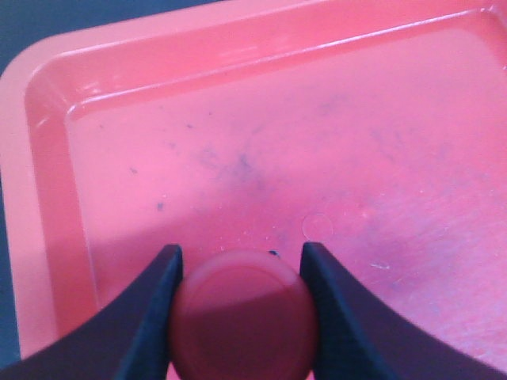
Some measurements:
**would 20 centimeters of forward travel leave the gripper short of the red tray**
no

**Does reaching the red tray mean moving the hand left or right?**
right

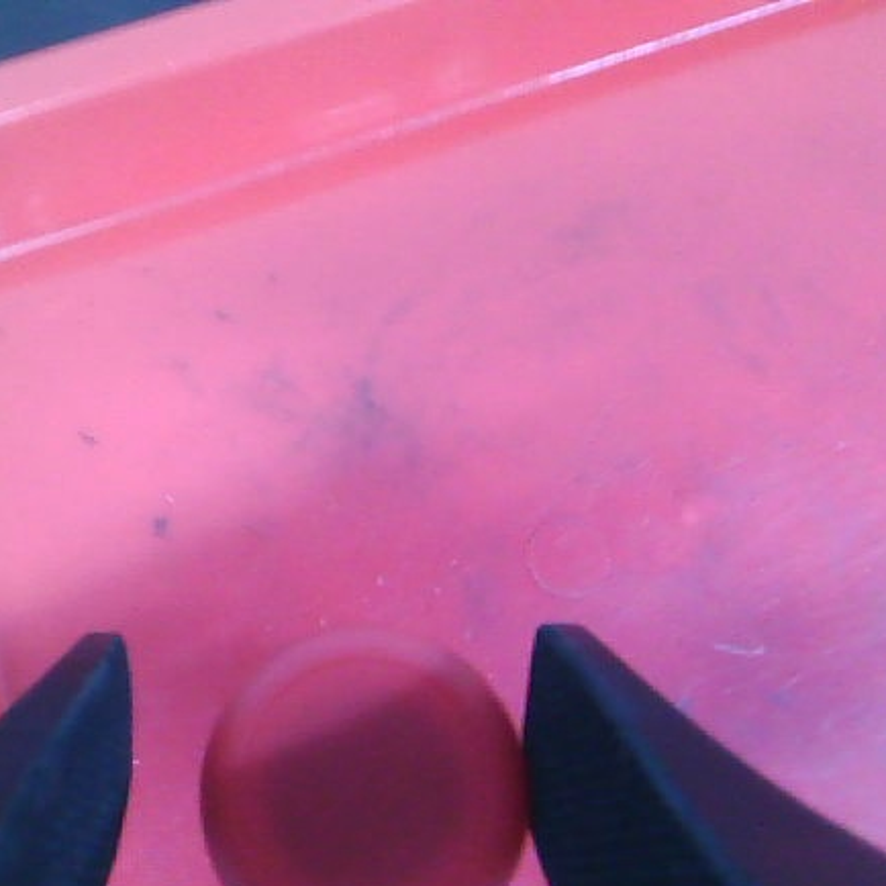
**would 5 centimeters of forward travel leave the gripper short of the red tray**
yes

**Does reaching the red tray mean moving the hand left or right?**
left

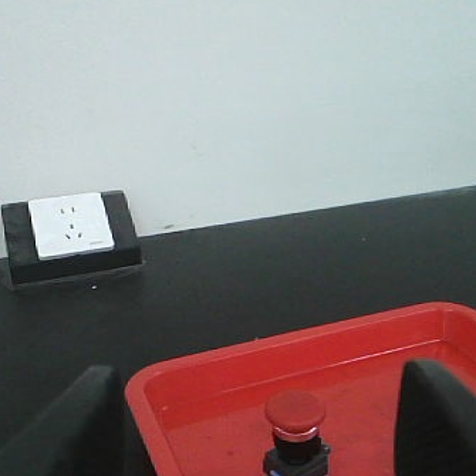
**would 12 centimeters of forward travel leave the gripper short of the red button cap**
yes

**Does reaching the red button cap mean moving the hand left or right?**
right

